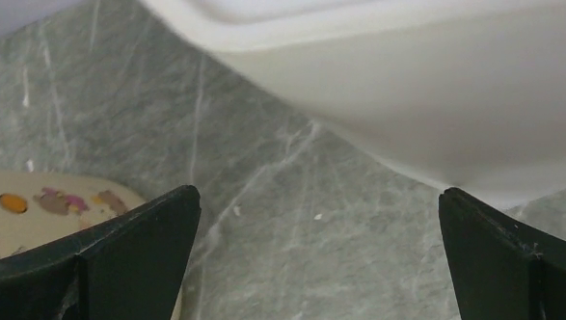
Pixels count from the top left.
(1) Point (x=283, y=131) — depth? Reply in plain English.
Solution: About 36.0 centimeters.
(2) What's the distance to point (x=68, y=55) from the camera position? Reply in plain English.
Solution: Roughly 48.6 centimeters.
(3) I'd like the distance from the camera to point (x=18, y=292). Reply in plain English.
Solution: About 7.3 centimeters.
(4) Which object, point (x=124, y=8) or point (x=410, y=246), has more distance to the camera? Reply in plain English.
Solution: Point (x=124, y=8), by depth.
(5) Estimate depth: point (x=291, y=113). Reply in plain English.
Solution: Looks like 35.7 centimeters.
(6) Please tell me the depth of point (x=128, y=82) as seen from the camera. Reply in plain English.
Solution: Its depth is about 44.3 centimeters.
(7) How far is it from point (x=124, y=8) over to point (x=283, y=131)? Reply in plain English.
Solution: About 23.2 centimeters.
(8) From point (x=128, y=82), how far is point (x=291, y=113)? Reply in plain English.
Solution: Somewhere around 18.9 centimeters.
